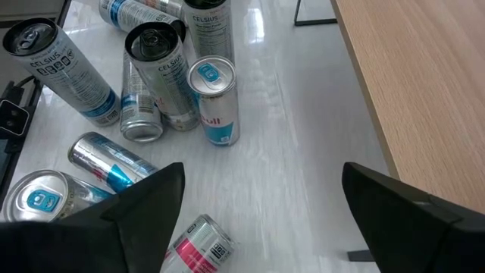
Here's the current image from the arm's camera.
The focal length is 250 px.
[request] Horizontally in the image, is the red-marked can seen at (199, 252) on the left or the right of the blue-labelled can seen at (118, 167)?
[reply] Right.
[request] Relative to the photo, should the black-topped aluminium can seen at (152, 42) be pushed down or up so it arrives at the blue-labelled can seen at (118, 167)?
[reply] Down.
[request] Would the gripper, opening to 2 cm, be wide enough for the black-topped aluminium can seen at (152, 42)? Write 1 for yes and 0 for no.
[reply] 0
